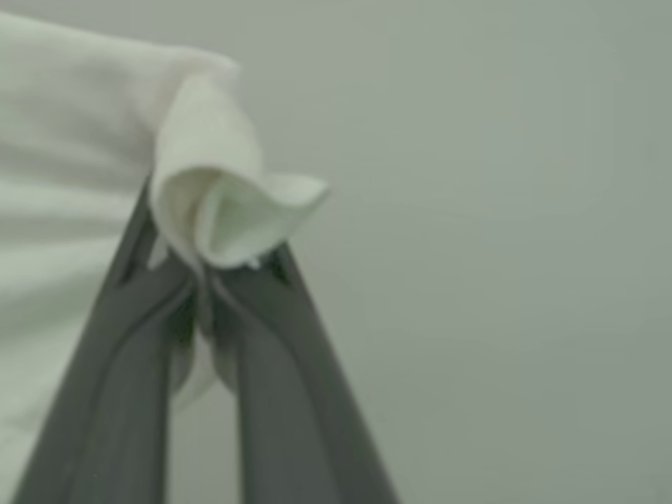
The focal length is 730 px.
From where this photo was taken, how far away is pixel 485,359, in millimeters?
About 421 mm.
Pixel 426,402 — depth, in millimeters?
It's about 427 mm away.
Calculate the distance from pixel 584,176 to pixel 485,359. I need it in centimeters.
11.1 cm or so.
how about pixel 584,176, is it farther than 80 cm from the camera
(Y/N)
N
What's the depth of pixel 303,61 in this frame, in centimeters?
About 33.5 cm.
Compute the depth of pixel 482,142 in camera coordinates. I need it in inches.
Close to 14.5 in.
